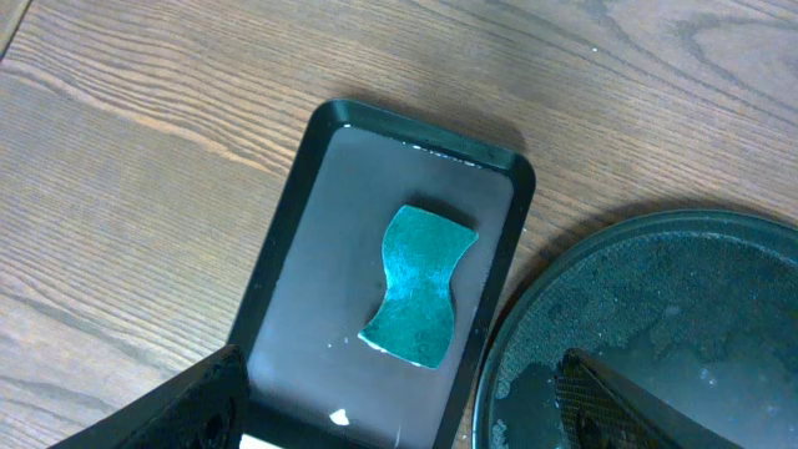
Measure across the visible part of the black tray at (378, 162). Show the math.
True span: about 18.9 cm
Opposite edges: (260, 254), (486, 328)
Span in the image = sqrt((486 - 260)^2 + (328 - 254)^2) = 238 px
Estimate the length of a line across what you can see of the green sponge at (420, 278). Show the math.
True span: about 11.4 cm
Opposite edges: (399, 357), (437, 215)
Span in the image = sqrt((437 - 399)^2 + (357 - 215)^2) = 147 px
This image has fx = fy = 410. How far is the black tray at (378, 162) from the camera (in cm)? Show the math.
Depth = focal length * true span / span in the image = 410 * 18.9 / 238 = 32.6 cm
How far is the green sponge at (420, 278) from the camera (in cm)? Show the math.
Depth = focal length * true span / span in the image = 410 * 11.4 / 147 = 31.8 cm
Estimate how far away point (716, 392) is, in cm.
32.1
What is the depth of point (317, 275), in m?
0.352
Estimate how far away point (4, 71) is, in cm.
39.4
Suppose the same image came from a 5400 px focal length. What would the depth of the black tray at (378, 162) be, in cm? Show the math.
Depth = focal length * true span / span in the image = 5400 * 18.9 / 238 = 428.8 cm
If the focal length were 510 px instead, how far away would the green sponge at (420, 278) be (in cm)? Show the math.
Depth = focal length * true span / span in the image = 510 * 11.4 / 147 = 39.6 cm
